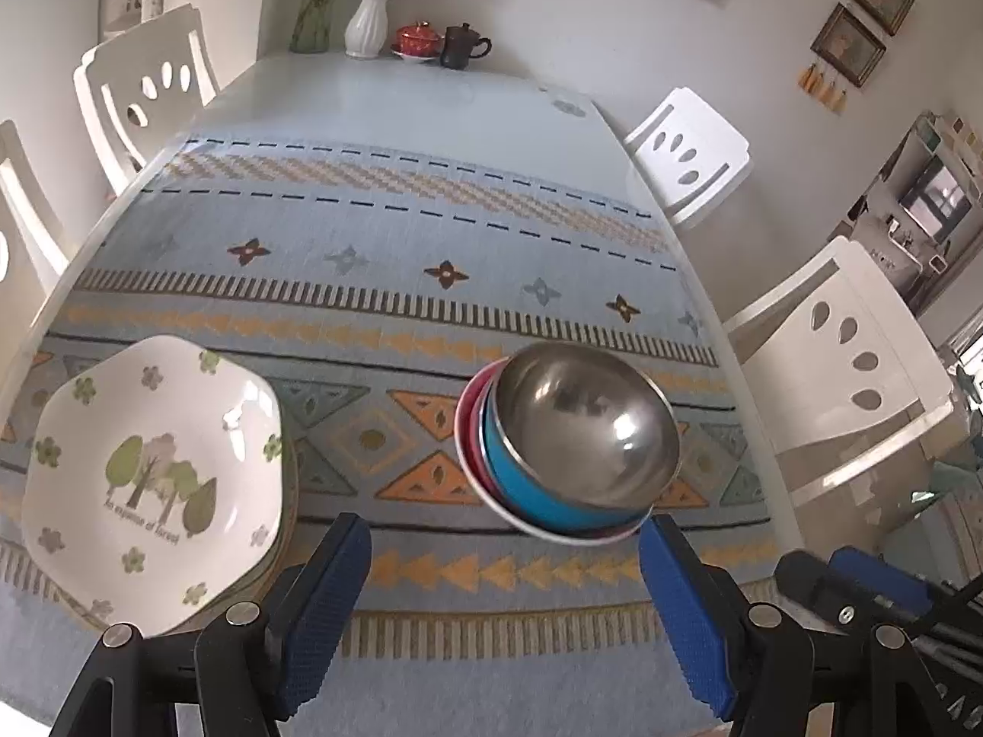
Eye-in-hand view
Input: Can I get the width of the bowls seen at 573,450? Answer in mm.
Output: 137 millimetres
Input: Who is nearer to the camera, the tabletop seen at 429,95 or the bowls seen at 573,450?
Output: the bowls
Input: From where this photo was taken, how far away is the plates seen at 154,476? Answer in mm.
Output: 234 millimetres
